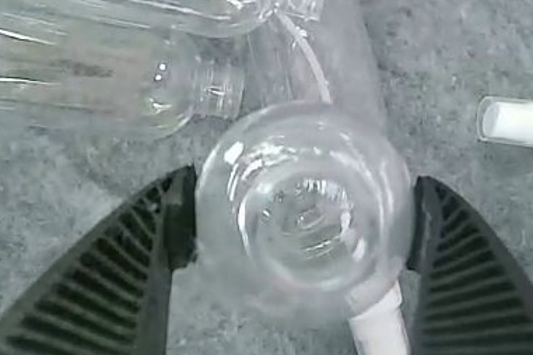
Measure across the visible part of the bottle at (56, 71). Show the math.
Actual span ≈ 4.2 cm
Opposite edges: (49, 128), (64, 17)
Span in pixels = √((64 − 49)² + (128 − 17)²) = 112 px
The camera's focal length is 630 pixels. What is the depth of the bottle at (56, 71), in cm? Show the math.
Distance = focal length × actual span / span in pixels = 630 × 4.2 / 112 = 23.6 cm
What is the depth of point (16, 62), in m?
0.230
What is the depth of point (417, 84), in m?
0.251
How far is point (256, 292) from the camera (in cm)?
13.2
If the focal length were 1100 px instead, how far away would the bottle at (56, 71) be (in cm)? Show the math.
Distance = focal length × actual span / span in pixels = 1100 × 4.2 / 112 = 41.2 cm
